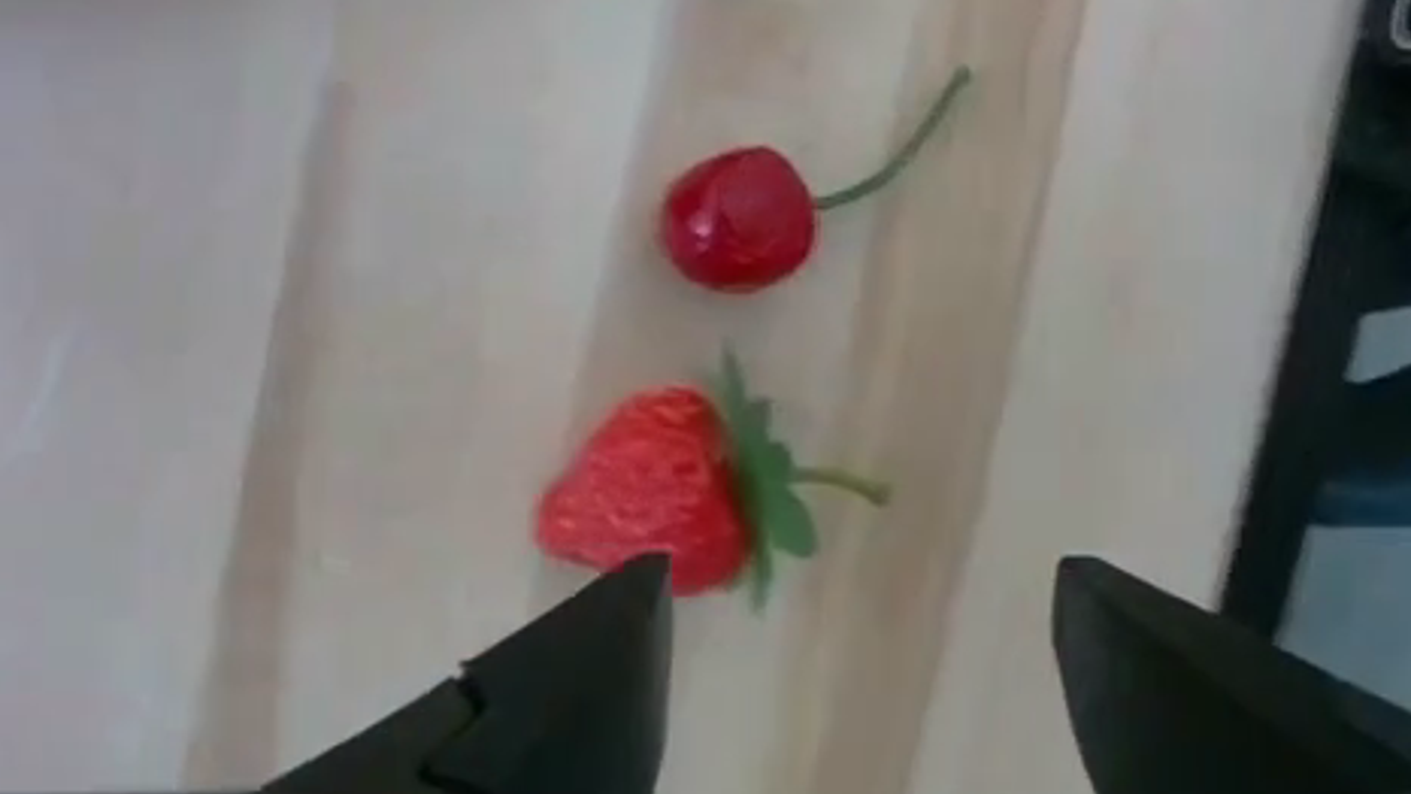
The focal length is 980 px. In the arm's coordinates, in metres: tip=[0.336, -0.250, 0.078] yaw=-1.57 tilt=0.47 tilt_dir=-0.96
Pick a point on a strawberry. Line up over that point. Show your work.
Strawberry: at (658, 489)
Where the gripper would land: (750, 536)
Error right in the picture ~ -0.013 m
Error up in the picture ~ 0.008 m
Picture right, in the arm's axes = (cos(yaw), sin(yaw)) = (cos(-1.57), sin(-1.57)) = (0.001, -1.000)
Picture up, in the arm's axes = (-sin(yaw), cos(yaw)) = (1.000, 0.001)
Move = error right * picture right + error up * picture up = -0.013 * (0.001, -1.000) + 0.008 * (1.000, 0.001) = (0.008, 0.013) m
Goal = tip + move = (0.336, -0.250) + (0.008, 0.013) = (0.344, -0.237) m
Distance to move = sqrt(0.008**2 + 0.013**2) = 0.015 m
Lined up already (within 0.02 m)? 0.015 < 0.02, so yes
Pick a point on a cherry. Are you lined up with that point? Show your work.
Cherry: at (731, 216)
Where the gripper would land: (750, 536)
Error right in the picture ~ 0.000 m
Error up in the picture ~ 0.047 m
Picture right, in the arm's axes = (cos(yaw), sin(yaw)) = (cos(-1.57), sin(-1.57)) = (0.001, -1.000)
Picture up, in the arm's axes = (-sin(yaw), cos(yaw)) = (1.000, 0.001)
Move = error right * picture right + error up * picture up = 0.000 * (0.001, -1.000) + 0.047 * (1.000, 0.001) = (0.047, 0.000) m
Goal = tip + move = (0.336, -0.250) + (0.047, 0.000) = (0.383, -0.250) m
Distance to move = sqrt(0.047**2 + 0.000**2) = 0.047 m
Lined up (within 0.02 m)? 0.047 >= 0.02, so no
